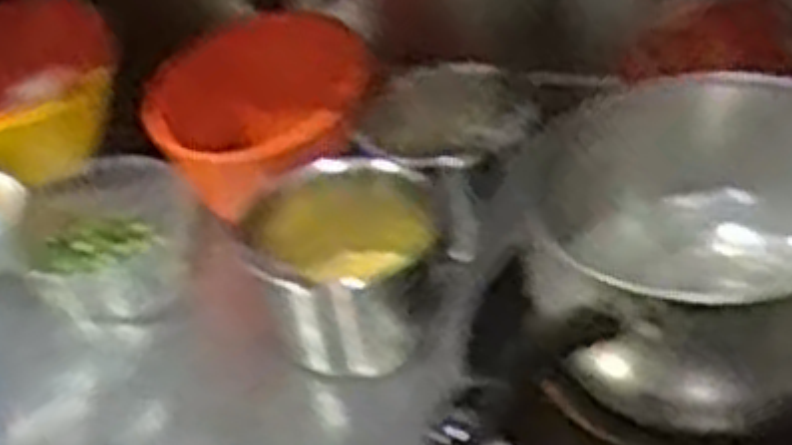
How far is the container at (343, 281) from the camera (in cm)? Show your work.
Edges: (343, 157), (343, 378)
Actual size ≈ 14.9 cm
Size in the image = 378 - 157 = 221 px
Focal length ≈ 1510 px
Depth = focal length · actual size / size in the image = 1510 · 14.9 / 221 = 101.8 cm
